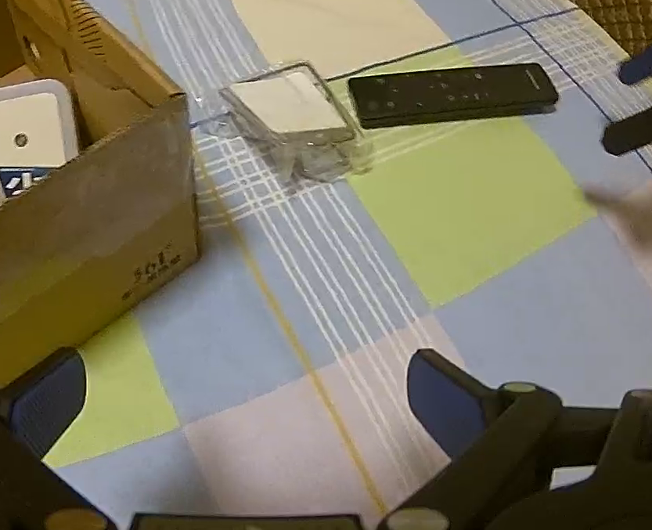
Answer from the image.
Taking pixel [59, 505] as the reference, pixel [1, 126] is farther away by 22cm.
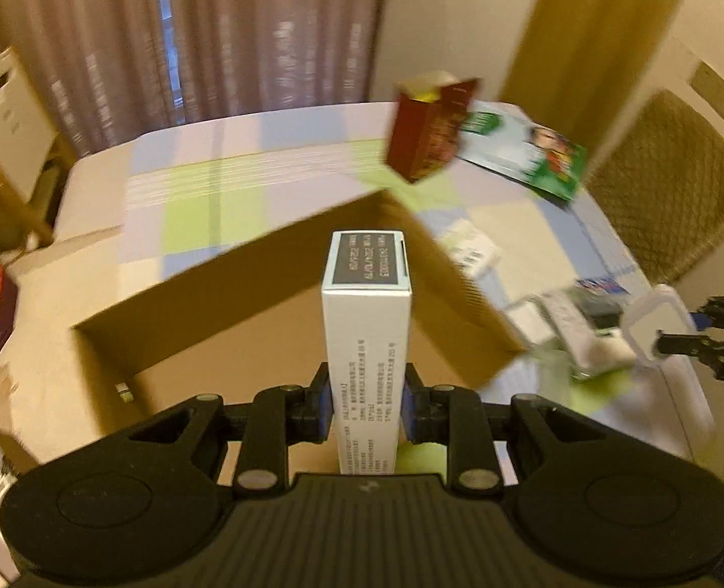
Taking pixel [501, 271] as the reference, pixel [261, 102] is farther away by 95cm.
